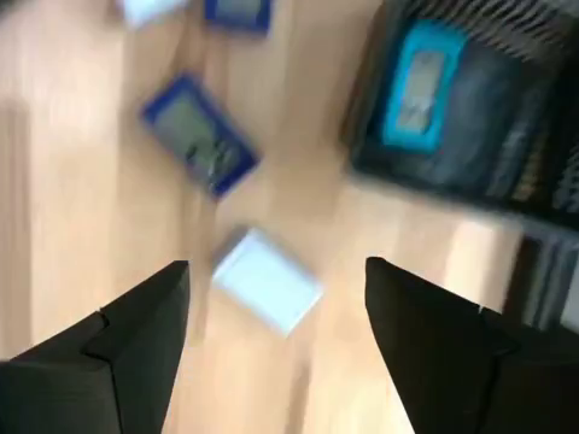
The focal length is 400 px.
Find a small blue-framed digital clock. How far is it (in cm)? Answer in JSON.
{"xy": [434, 42], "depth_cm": 21.7}
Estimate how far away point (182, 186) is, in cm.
22.4
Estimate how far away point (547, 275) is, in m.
0.273
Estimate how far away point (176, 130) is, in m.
0.206
